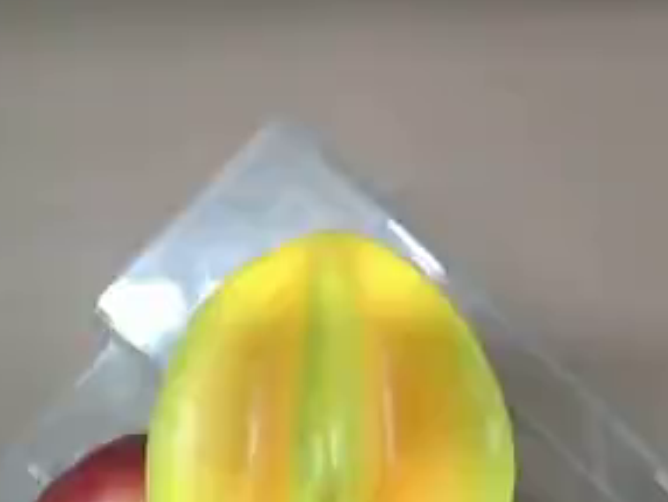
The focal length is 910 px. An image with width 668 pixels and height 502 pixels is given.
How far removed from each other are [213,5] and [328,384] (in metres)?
0.29

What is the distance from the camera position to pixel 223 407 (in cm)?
15.2

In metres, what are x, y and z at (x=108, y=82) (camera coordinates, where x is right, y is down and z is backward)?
(-0.097, -0.072, -0.402)

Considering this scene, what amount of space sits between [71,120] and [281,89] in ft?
0.30

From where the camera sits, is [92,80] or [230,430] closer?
[230,430]

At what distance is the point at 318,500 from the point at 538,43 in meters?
0.30

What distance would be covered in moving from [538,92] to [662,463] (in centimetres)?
17.1

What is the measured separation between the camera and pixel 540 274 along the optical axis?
38.9 centimetres

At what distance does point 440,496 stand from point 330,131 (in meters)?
0.26

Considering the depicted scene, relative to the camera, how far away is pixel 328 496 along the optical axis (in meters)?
0.14

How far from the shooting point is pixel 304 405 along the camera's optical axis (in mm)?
150

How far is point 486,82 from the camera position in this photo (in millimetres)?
396

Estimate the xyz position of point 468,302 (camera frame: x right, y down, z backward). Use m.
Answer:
(0.058, 0.023, -0.389)

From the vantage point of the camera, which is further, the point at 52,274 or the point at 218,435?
the point at 52,274

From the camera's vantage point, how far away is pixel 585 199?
0.39 metres

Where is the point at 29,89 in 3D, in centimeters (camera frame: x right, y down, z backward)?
(-13.2, -6.9, -40.3)

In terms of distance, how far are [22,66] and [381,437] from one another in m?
0.31

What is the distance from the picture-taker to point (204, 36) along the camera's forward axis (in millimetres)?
402

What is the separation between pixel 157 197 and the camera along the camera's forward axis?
397 millimetres

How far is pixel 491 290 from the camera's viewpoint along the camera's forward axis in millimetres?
389

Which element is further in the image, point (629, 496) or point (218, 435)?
point (629, 496)
